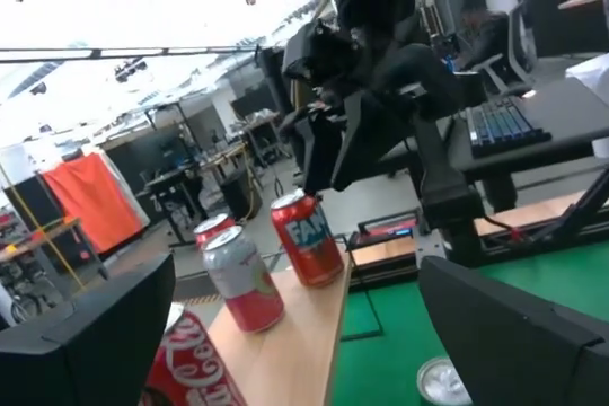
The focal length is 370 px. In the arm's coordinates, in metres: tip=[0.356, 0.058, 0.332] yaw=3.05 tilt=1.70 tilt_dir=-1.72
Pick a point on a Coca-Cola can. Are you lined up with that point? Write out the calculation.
Coca-Cola can: pixel (222, 219)
Going straight down, the gripper lands: below the image
Error right in the image ~ -0.101 m
Error up in the image ~ 0.409 m
Image right, in the arm's axes = (cos(yaw), sin(yaw)) = (cos(3.05), sin(3.05)) = (-0.996, 0.091)
Image up, in the arm's axes = (-sin(yaw), cos(yaw)) = (-0.091, -0.996)
Move = error right * image right + error up * image up = -0.101 * (-0.996, 0.091) + 0.409 * (-0.091, -0.996) = (0.063, -0.417) m
Goal = tip + move = (0.356, 0.058) + (0.063, -0.417) = (0.419, -0.359) m
Distance to move = sqrt(0.063**2 + (-0.417)**2) = 0.422 m
Lined up (within 0.02 m)? 0.422 >= 0.02, so no
